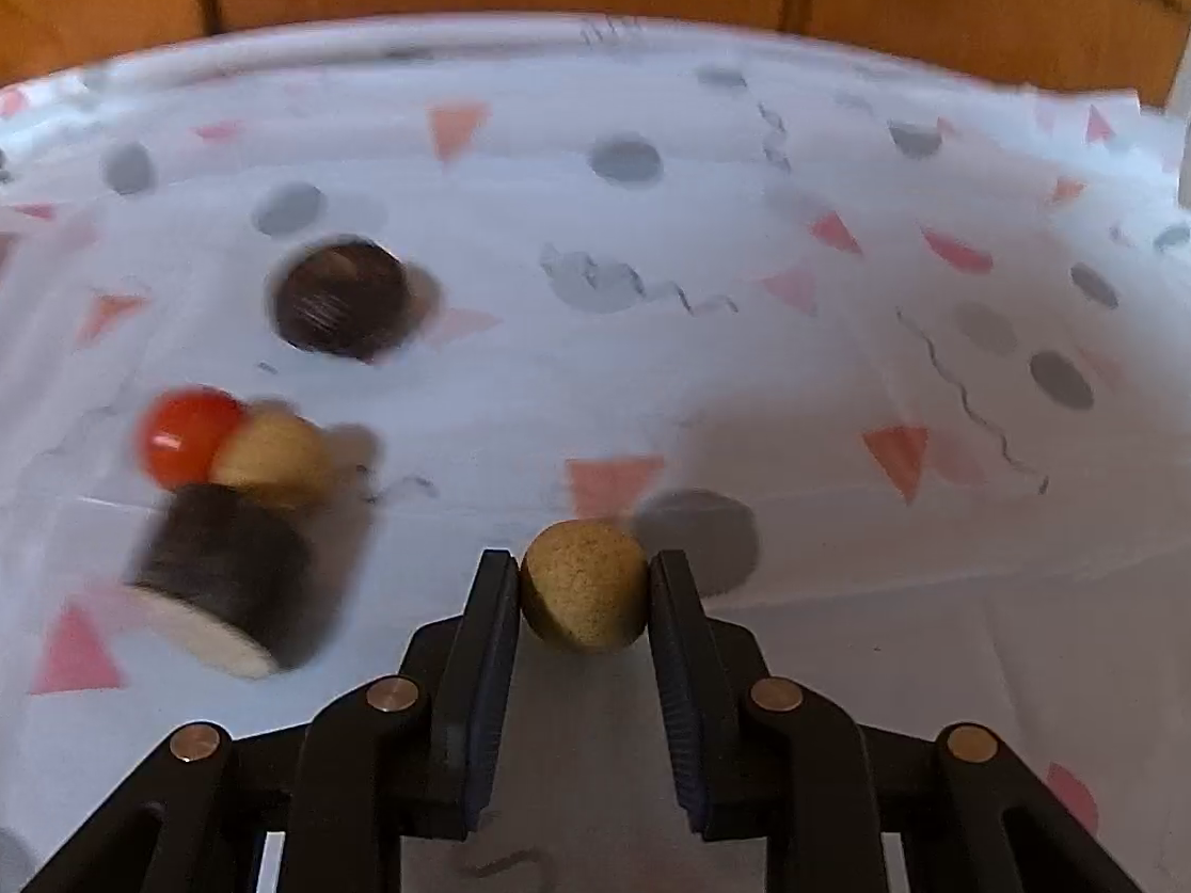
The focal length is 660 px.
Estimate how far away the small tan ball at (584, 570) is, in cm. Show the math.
Physical size ≈ 2.4 cm
Edges: (584, 520), (584, 651)
Size in the image = 651 − 520 = 131 px
Depth = focal length × physical size ÷ size in the image = 660 × 2.4 ÷ 131 = 12.1 cm
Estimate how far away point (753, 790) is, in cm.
6.5
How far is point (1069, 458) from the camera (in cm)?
17.1
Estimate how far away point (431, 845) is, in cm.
9.7
